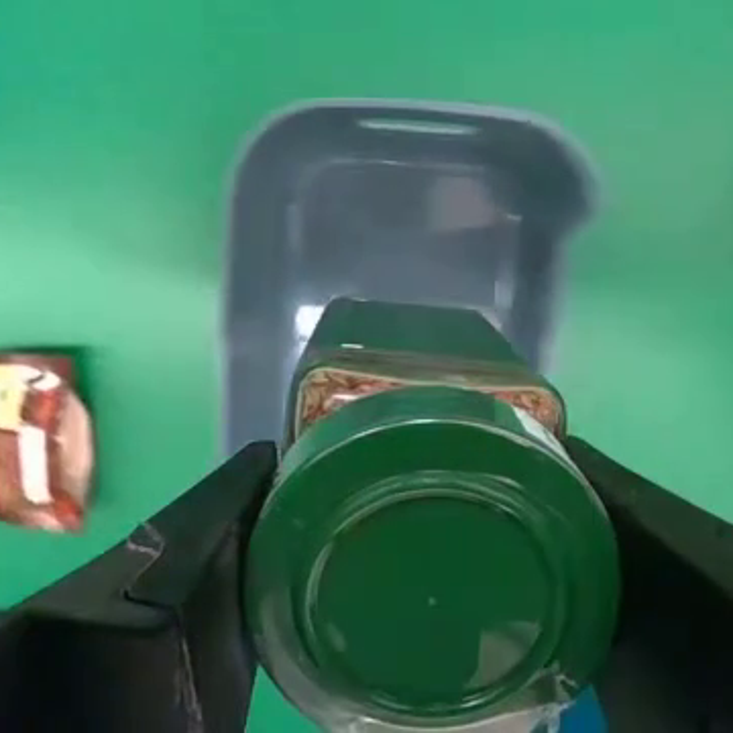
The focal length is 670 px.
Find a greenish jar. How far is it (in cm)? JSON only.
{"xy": [434, 550], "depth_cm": 7.2}
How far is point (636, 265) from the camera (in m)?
0.246
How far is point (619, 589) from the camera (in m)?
0.079
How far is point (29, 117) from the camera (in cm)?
24.4
